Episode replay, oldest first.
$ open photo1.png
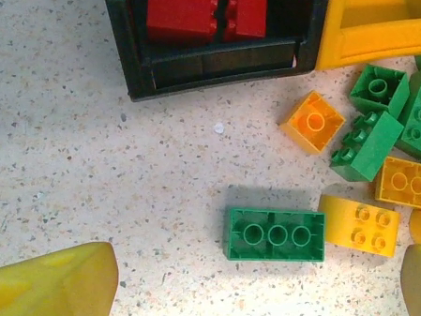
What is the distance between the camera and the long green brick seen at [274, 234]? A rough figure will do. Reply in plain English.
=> Roughly 0.24 m.
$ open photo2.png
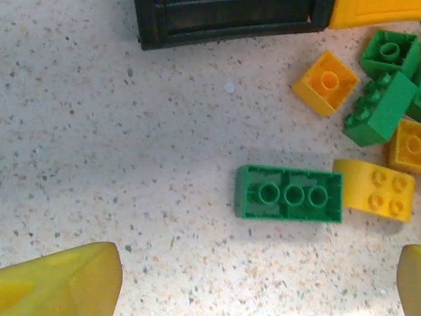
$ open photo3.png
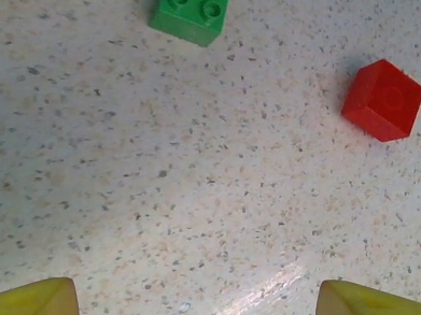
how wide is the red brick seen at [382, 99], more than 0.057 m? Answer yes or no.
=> no
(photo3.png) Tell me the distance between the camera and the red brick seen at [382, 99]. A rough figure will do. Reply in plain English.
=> 0.22 m.
